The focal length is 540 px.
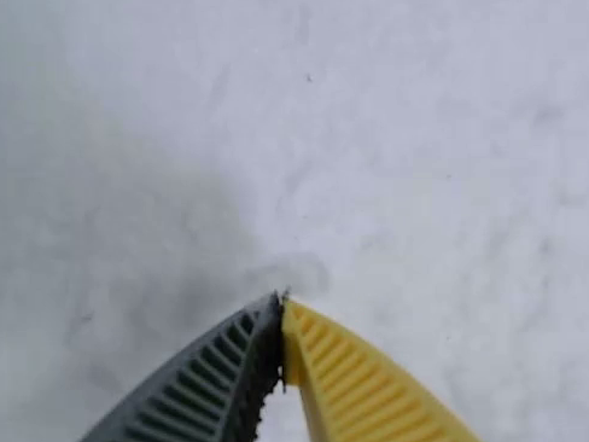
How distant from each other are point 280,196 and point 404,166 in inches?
1.36

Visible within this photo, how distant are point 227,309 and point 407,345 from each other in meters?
0.049

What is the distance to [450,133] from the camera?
147 mm

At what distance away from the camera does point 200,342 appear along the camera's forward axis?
0.109 meters

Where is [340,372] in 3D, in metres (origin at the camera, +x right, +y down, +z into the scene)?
(0.009, 0.029, 0.103)

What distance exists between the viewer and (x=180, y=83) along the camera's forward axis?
0.464ft

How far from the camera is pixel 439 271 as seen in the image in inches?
5.75

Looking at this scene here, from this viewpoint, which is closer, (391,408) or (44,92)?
(391,408)

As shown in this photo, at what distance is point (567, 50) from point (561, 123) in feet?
0.068

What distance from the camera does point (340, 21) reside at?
0.145 meters

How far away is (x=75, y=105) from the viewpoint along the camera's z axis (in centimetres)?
13.9

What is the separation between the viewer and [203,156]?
0.142 m

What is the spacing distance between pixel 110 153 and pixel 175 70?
0.027 m

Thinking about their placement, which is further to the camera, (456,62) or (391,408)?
(456,62)

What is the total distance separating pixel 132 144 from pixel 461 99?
0.088 meters

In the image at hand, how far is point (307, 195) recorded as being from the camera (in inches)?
5.65

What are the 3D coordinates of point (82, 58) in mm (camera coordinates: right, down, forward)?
(-53, -41, 140)

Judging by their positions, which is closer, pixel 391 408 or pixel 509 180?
pixel 391 408

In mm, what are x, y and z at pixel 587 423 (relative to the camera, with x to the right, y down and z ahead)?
(81, 56, 149)

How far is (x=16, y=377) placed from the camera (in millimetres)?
137

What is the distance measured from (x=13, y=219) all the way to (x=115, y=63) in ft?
0.151
